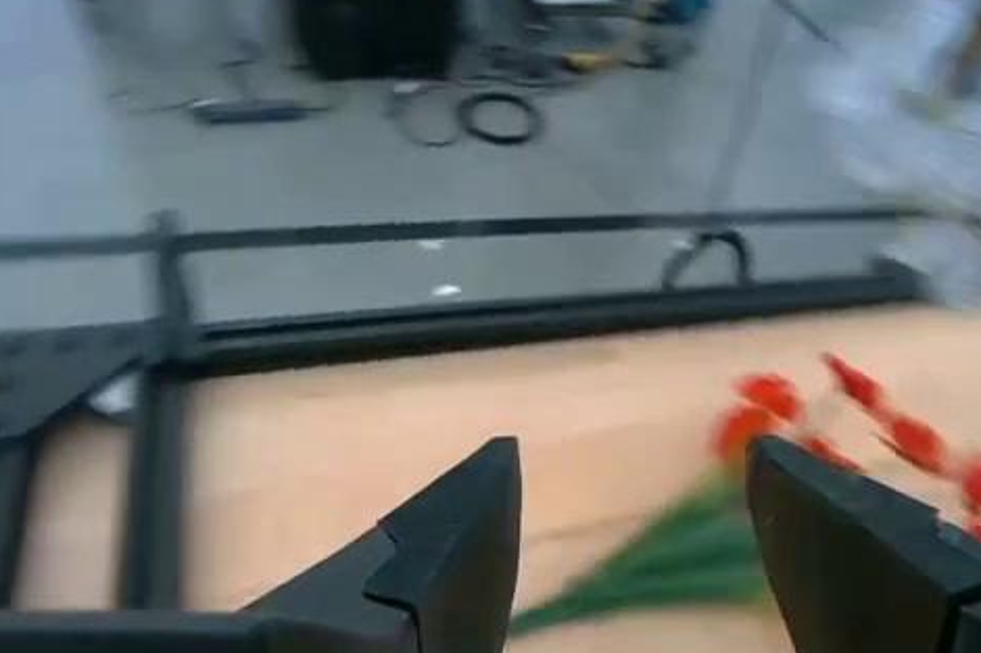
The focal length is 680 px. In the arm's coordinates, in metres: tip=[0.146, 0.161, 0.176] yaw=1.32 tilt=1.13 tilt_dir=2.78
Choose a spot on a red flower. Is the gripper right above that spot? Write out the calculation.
Red flower: pixel (767, 391)
Going straight down, the gripper lands: below the picture
Offset right in the picture ≈ 0.133 m
Offset up in the picture ≈ 0.173 m
Picture right, in the arm's axes = (cos(yaw), sin(yaw)) = (cos(1.32), sin(1.32)) = (0.248, 0.969)
Picture up, in the arm's axes = (-sin(yaw), cos(yaw)) = (-0.969, 0.248)
Move = offset right · picture right + offset up · picture up = 0.133 · (0.248, 0.969) + 0.173 · (-0.969, 0.248) = (-0.135, 0.172) m
New position = tip + move = (0.146, 0.161) + (-0.135, 0.172) = (0.011, 0.333) m
Distance to move = √((-0.135)² + 0.172²) = 0.219 m
Lined up (within 0.02 m)? 0.219 ≥ 0.02, so no
